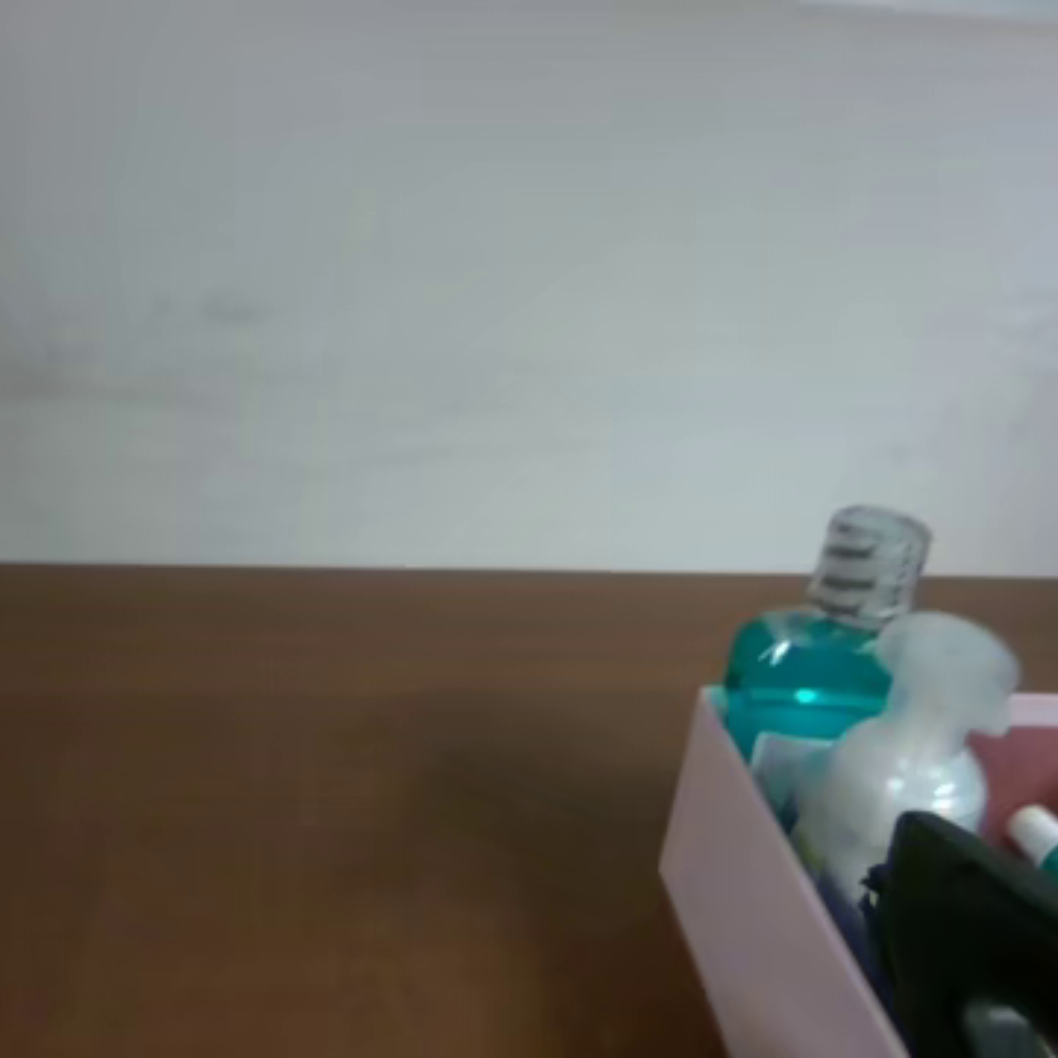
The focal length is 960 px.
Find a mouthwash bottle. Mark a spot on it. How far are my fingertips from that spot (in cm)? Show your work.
Where the fingertips would meet: pixel (417, 869), depth ≈ 9.5 cm
Mouthwash bottle: pixel (806, 677), depth ≈ 33.3 cm
Forward = object depth - fingertip depth = 33.3 - 9.5 = 23.8 cm
Right of the fingertips ≈ 13.4 cm
Down from the fingertips ≈ 1.7 cm
Total distance = √(forward² + right² + down²) = √(23.8² + 13.4² + 1.7²) = 27.4 cm
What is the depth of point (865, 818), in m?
0.278
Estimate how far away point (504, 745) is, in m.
0.481
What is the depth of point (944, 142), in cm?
57.3
